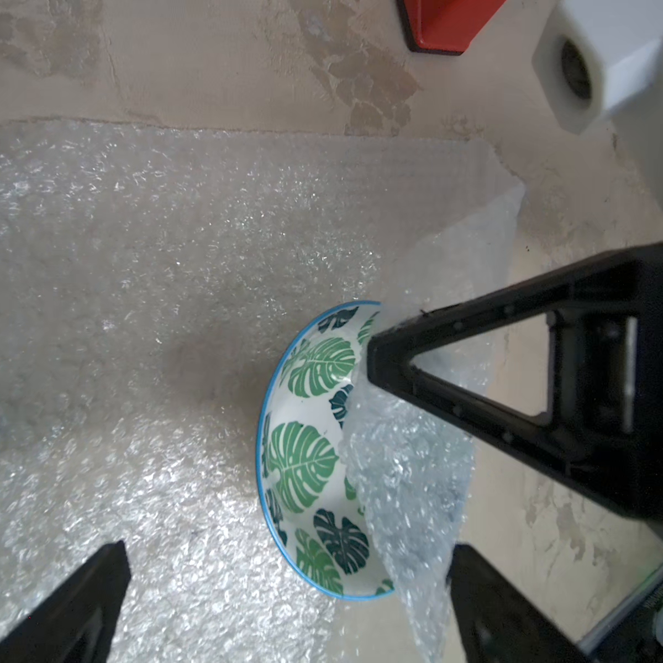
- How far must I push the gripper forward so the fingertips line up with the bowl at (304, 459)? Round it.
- It's 9 centimeters.
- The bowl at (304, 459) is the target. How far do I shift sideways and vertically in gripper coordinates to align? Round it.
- The gripper should go 1 centimeter right and 6 centimeters down.
